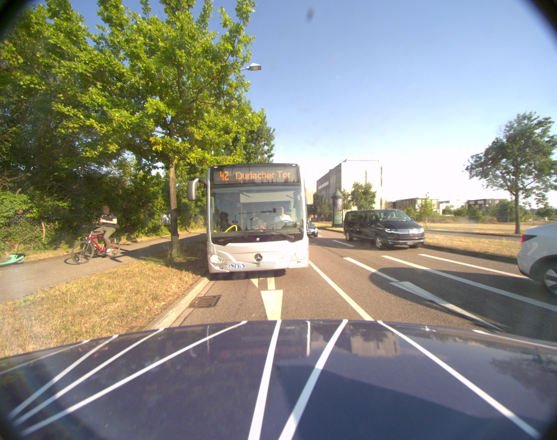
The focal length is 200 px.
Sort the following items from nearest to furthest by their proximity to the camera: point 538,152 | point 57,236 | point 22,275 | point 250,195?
point 250,195, point 22,275, point 57,236, point 538,152

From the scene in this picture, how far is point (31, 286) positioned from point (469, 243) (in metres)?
16.2

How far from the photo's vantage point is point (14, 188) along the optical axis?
22.4 feet

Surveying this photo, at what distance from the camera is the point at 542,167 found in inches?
604

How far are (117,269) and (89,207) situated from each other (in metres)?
6.71

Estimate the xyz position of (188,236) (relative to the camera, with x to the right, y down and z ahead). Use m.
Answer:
(-7.63, 1.23, 16.37)

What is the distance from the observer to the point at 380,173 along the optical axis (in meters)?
77.7

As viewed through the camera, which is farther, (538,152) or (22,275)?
(538,152)

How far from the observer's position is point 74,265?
588cm

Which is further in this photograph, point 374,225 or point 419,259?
point 374,225

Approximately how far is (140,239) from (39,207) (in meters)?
5.74

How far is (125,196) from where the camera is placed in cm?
1109

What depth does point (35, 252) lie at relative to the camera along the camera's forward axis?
693 centimetres

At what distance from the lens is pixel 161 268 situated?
6021 mm

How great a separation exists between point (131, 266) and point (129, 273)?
0.91 metres

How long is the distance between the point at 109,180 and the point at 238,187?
1004 centimetres

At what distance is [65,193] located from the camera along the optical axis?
31.0 feet

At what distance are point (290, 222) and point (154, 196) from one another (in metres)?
10.3

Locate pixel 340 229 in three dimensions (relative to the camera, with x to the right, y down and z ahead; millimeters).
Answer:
(6619, 839, 21349)

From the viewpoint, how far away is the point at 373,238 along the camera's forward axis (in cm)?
957

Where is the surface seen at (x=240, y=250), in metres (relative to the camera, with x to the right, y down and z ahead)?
(-0.89, 0.65, 4.43)

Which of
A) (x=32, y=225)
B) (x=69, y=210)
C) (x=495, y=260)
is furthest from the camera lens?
(x=69, y=210)
